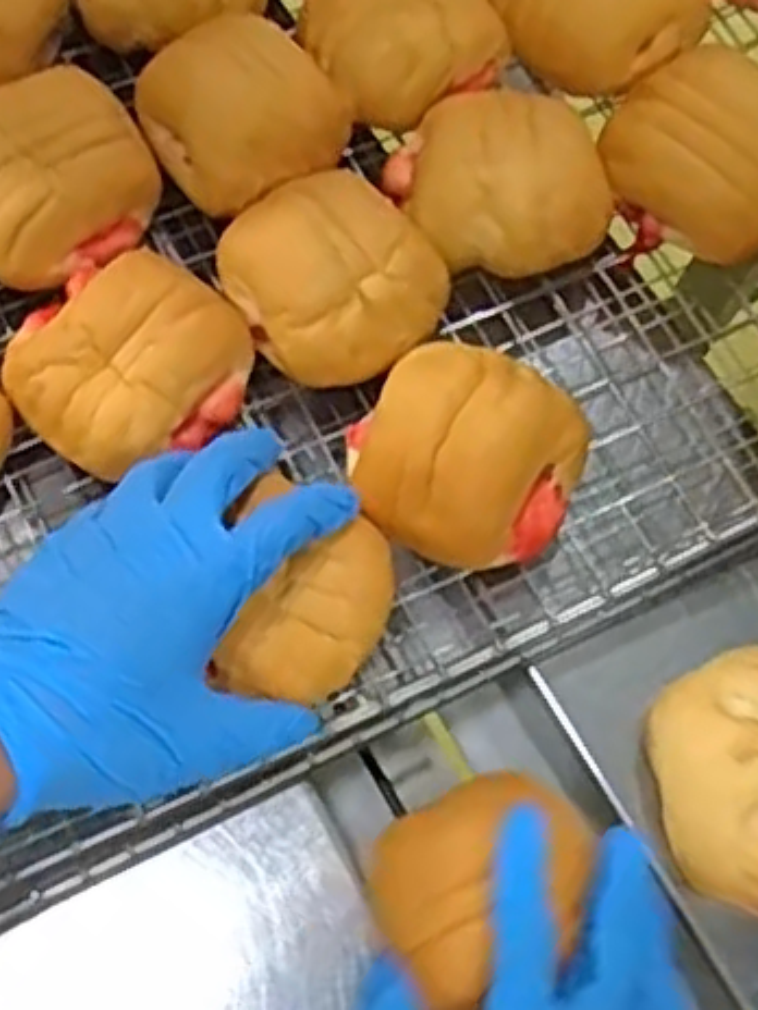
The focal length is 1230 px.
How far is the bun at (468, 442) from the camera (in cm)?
50.2
